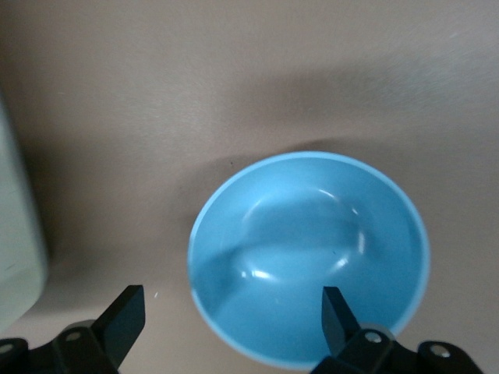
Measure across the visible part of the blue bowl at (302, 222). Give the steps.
Real size: about 14.1 cm
Edge pixels: (194, 301), (417, 211)
Size in the image = sqrt((417 - 194)^2 + (301 - 211)^2) = 240 px
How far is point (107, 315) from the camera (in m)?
0.123
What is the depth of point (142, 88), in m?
0.192
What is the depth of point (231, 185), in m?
0.181
